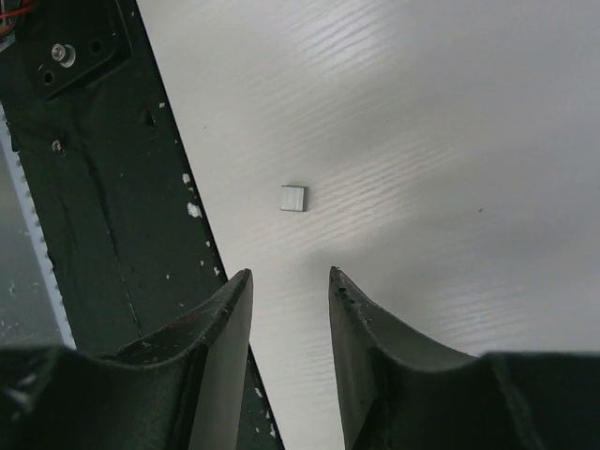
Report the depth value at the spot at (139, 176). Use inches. 8.4
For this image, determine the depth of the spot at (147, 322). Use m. 0.218
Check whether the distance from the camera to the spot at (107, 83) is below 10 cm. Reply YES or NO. NO
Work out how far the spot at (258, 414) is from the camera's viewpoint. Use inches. 7.9
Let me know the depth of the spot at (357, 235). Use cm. 17.8
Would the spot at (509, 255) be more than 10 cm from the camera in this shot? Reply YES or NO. YES
